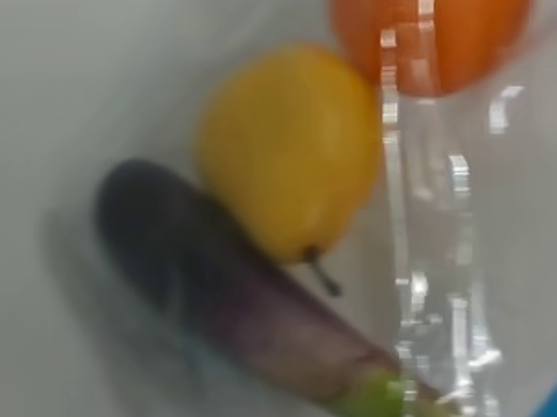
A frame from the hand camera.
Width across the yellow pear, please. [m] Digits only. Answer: 0.074
